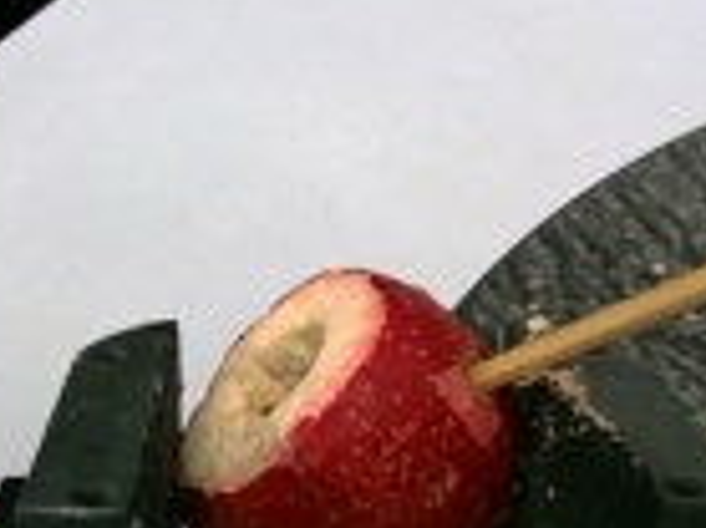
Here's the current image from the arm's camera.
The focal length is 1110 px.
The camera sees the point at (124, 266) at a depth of 32.0 centimeters.
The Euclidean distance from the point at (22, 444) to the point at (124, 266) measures 6.3 centimeters.
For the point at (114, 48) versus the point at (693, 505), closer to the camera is the point at (693, 505).
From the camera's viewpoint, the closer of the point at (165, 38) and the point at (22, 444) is the point at (22, 444).
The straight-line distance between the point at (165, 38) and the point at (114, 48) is 2.4 centimeters.
